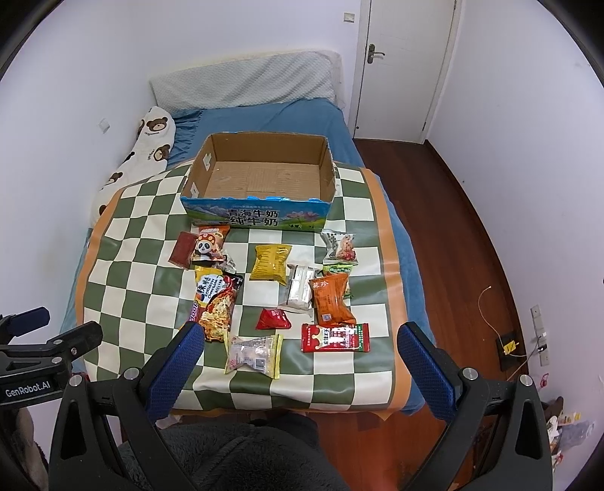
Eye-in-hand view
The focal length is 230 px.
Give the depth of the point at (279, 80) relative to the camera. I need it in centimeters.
About 147.2 cm.
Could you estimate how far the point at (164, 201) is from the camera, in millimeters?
578 mm or so.
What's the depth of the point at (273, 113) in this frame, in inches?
Around 58.9 in.
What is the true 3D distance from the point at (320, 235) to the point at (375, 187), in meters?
0.248 m or so.
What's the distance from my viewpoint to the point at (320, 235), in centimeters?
About 57.2 cm.
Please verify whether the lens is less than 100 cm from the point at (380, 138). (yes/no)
no
